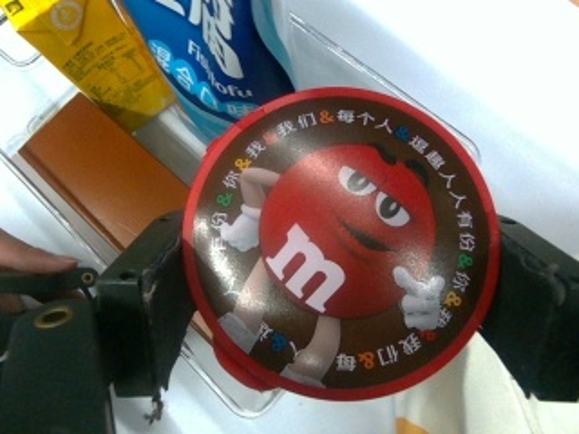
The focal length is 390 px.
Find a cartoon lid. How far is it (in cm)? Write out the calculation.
Pixel: (341, 230)
Edges: (185, 244), (498, 244)
Apparent span = 498 − 185 = 313 px
True span ≈ 6.5 cm
Depth = focal length × true span / apparent span = 390 × 6.5 / 313 = 8.1 cm
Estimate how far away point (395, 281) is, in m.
0.080
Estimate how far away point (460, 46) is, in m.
0.277
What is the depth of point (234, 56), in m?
0.123
